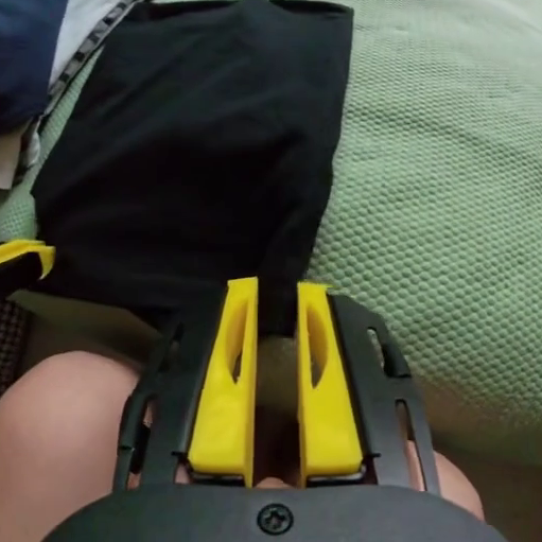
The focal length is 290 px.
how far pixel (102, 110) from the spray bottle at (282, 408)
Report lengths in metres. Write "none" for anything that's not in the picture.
none
What's the depth to pixel (418, 220)? Report lengths in metres.
0.198
Where in the image can you see the black t-shirt? Write "none" for anything that's not in the picture.
(199, 127)
